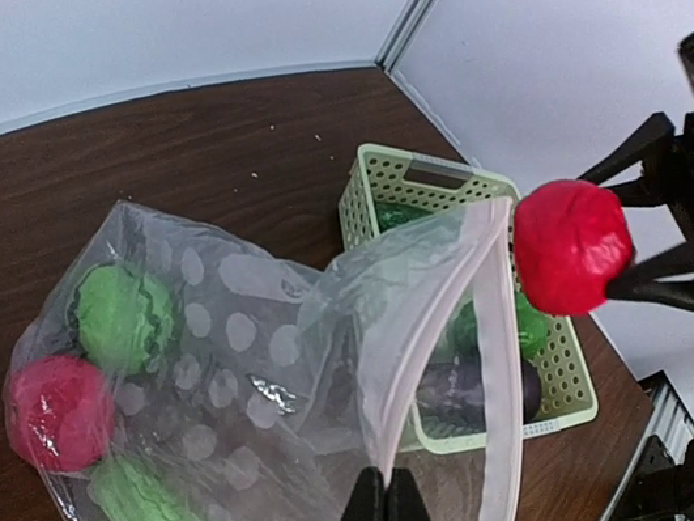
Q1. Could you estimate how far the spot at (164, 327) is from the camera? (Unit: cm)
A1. About 29.1 centimeters.

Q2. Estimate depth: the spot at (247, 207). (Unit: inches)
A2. About 17.1 inches.

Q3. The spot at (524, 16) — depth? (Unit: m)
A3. About 0.530 meters.

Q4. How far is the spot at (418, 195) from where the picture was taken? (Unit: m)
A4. About 0.490 meters.

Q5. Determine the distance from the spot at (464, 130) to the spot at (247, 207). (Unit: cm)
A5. About 41.1 centimeters.

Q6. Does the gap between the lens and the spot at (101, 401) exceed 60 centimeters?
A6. No.

